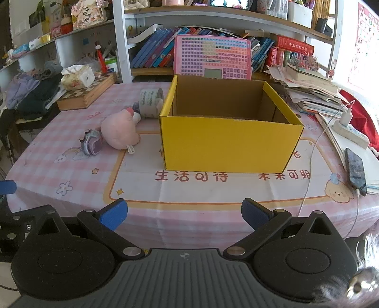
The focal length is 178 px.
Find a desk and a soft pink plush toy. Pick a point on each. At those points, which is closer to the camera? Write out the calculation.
Desk: pixel (213, 189), depth ≈ 30.8 cm
Soft pink plush toy: pixel (121, 132), depth ≈ 34.4 cm
Comparison: 30.8 < 34.4
Closer: desk
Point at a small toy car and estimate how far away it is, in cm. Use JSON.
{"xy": [90, 142], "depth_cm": 35.8}
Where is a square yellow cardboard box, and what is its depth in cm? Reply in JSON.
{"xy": [230, 145], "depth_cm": 28.6}
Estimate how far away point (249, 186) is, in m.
0.311
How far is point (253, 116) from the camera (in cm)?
46.7
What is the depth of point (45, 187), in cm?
30.2
